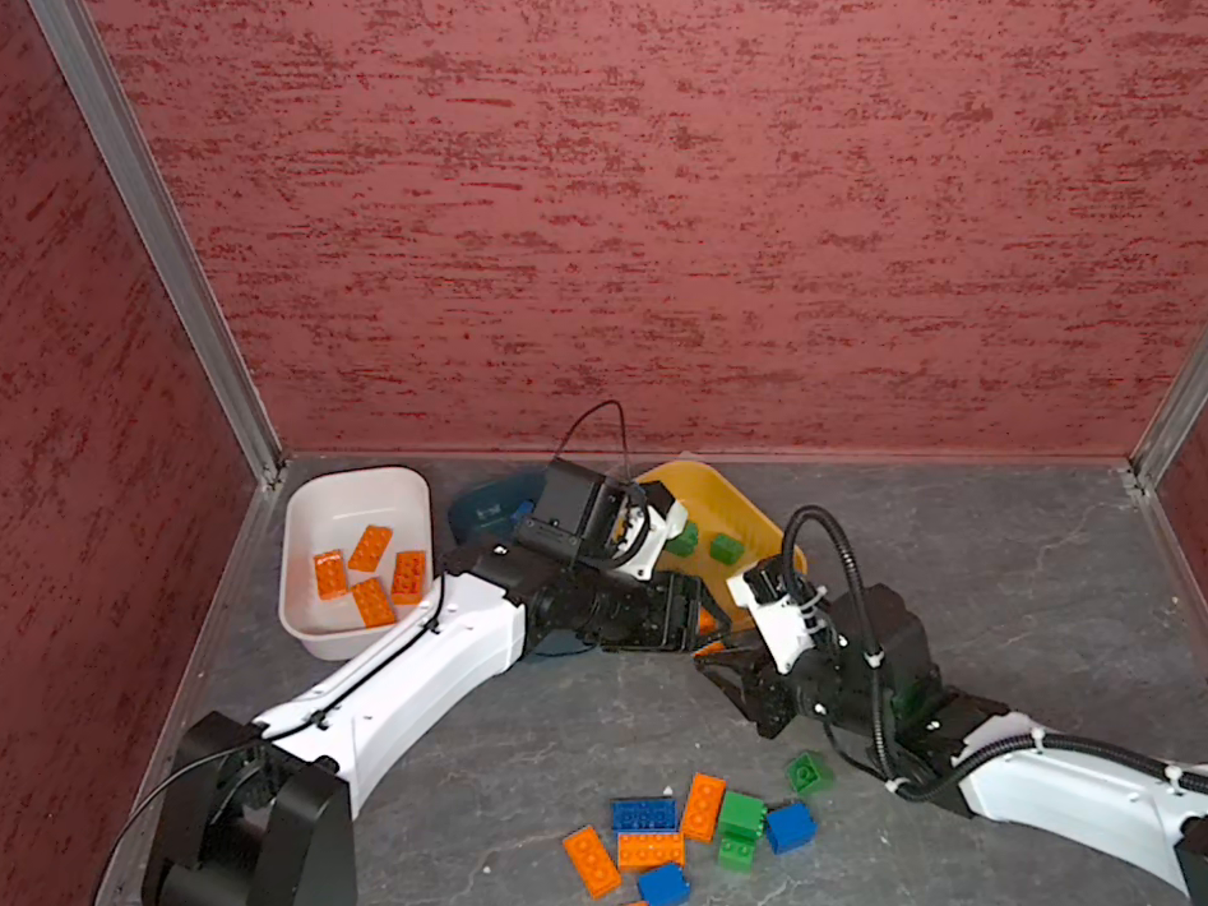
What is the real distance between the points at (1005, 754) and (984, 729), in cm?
3.9
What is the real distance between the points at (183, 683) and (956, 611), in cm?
91.3
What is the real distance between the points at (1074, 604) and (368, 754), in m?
0.88
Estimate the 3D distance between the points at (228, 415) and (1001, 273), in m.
0.96
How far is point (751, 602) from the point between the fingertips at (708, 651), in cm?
11.2
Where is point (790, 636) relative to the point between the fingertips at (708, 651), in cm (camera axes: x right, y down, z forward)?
6.4, -2.3, -9.1
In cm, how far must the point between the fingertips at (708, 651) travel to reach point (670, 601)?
12.3
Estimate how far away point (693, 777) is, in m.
0.95
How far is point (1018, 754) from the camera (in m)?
0.61
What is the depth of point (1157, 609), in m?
1.09
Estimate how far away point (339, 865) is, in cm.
48.5
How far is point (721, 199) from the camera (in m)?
0.97
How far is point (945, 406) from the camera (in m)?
1.20
